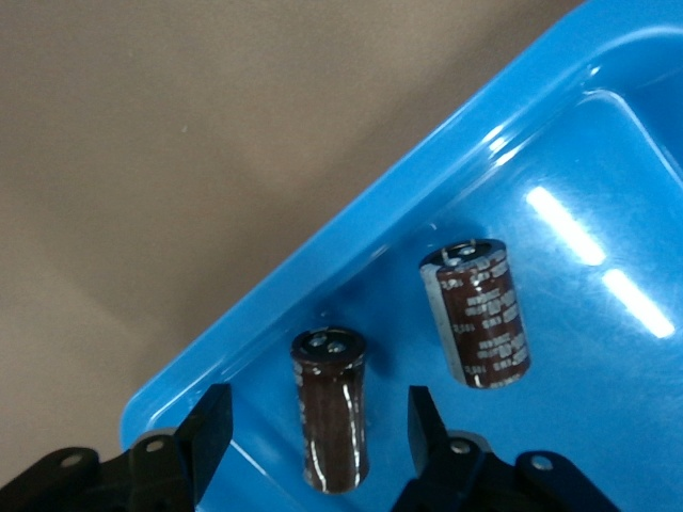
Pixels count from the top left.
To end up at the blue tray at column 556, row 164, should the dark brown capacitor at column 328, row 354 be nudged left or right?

right

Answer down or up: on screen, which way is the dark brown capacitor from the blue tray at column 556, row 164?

down

